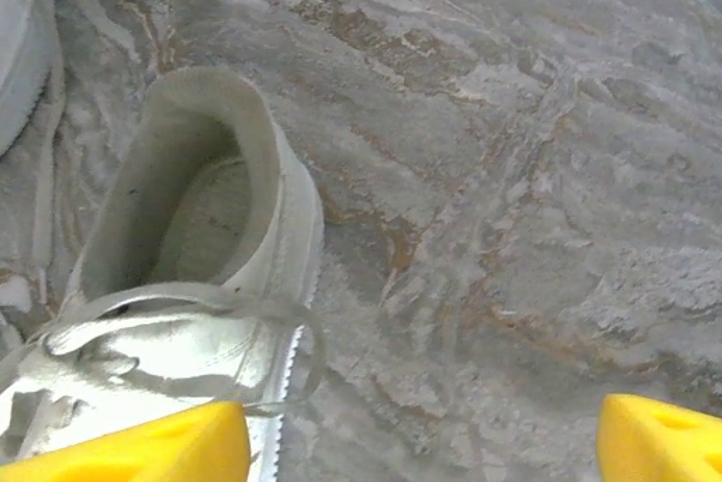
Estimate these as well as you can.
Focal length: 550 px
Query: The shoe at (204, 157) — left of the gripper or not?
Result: Yes.
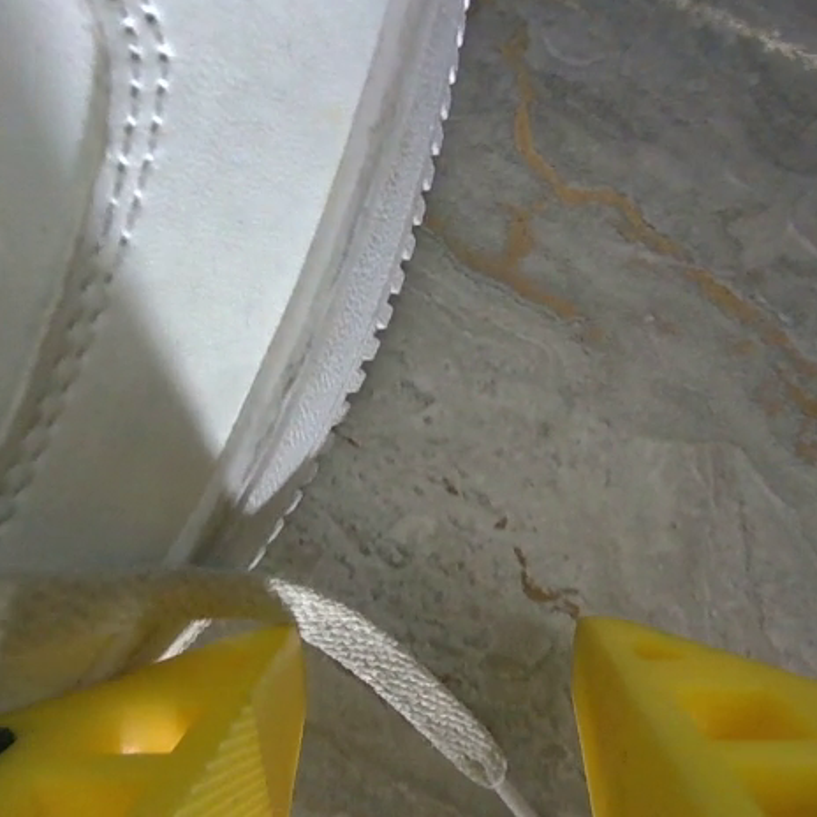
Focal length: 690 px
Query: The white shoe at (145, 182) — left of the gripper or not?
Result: Yes.
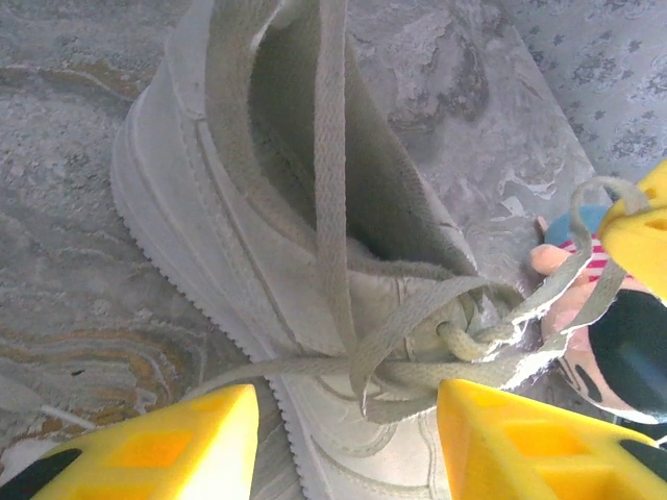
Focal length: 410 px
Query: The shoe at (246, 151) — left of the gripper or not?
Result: Yes.
